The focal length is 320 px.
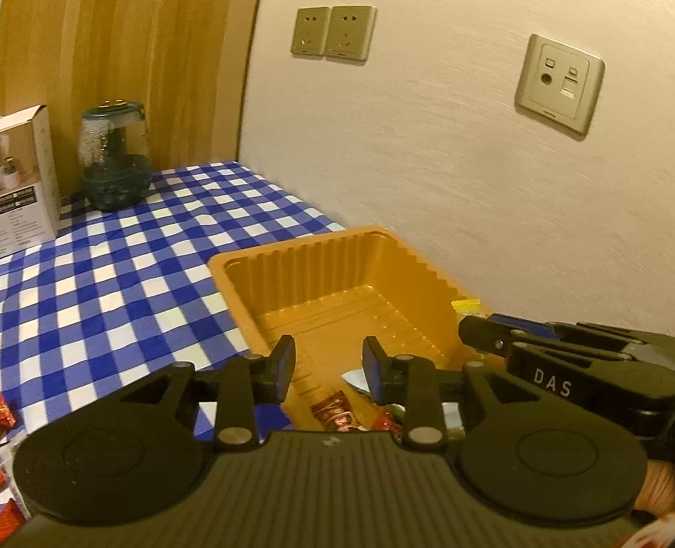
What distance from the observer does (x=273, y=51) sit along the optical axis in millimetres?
493

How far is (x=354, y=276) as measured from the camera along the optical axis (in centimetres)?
37.8

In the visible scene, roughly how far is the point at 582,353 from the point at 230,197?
531 mm

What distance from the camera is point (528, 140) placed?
0.276m

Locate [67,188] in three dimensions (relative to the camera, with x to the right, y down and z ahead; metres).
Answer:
(-0.487, -0.149, 0.419)

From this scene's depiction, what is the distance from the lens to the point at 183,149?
1.857 ft

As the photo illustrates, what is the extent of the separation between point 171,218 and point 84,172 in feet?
0.555

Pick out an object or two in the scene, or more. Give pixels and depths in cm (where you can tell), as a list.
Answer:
- red snack packet [335, 413]: 24.4 cm
- orange plastic tray [270, 276]: 31.1 cm
- silver wrapper [354, 376]
- dark green glass jar [115, 163]
- white box [19, 176]

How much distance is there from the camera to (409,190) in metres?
0.405

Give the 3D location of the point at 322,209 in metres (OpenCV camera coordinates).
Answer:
(-0.025, -0.107, 0.534)

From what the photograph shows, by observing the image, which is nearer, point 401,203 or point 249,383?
point 249,383

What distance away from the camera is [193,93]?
510 millimetres

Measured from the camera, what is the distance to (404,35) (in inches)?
12.71

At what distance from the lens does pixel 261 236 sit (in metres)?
0.442

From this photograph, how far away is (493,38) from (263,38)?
0.447 meters

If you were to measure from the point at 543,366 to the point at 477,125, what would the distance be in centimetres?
29.3

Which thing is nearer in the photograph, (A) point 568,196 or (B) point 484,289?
(A) point 568,196

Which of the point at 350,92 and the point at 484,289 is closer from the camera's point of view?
the point at 484,289
